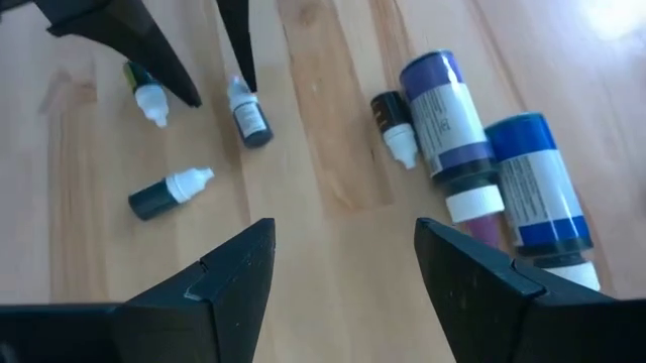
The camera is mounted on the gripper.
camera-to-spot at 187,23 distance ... 24.1 cm
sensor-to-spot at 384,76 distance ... 22.5 cm
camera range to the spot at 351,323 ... 18.5 cm
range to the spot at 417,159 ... 20.9 cm
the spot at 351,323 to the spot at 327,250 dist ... 4.3 cm
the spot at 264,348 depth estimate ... 18.3 cm
